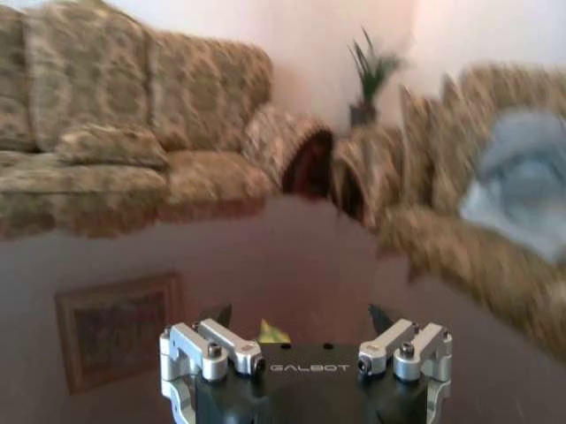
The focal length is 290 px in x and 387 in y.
Measured from the camera, the farther of the point at (x=89, y=63) and the point at (x=279, y=324) is the point at (x=89, y=63).
Going straight from the point at (x=485, y=41) to the point at (x=516, y=179) covers 171 cm.
Relative to the camera, the point at (x=86, y=147) sits at a depth of 119 cm.
The point at (x=89, y=63) lies at a distance from the point at (x=57, y=262) of about 125 cm.
